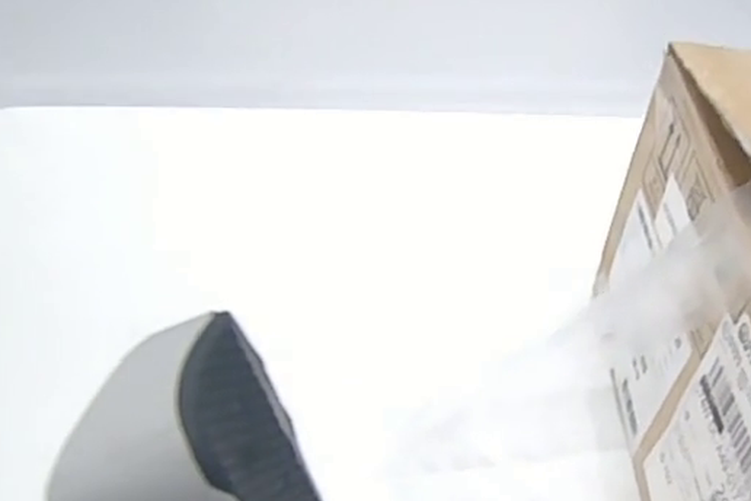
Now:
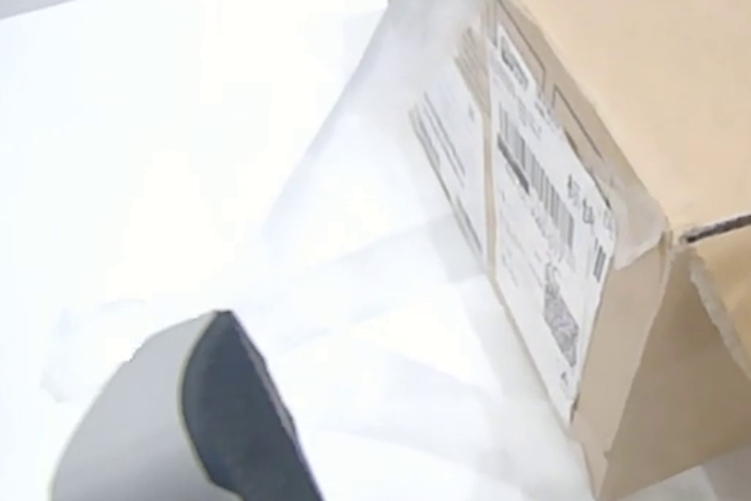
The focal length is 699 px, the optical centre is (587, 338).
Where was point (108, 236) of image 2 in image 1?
[327, 321]
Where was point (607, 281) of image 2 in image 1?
out of view
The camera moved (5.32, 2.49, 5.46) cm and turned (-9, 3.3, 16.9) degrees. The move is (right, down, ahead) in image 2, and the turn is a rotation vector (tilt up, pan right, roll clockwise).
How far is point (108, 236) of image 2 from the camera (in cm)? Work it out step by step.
Same point in image 1: (327, 321)
Lens distortion: too large to triangulate
Estimated depth ≈ 31.4 cm
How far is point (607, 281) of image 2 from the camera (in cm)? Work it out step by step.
Same point in image 1: out of view, so can't triangulate
Estimated depth ≈ 18.0 cm
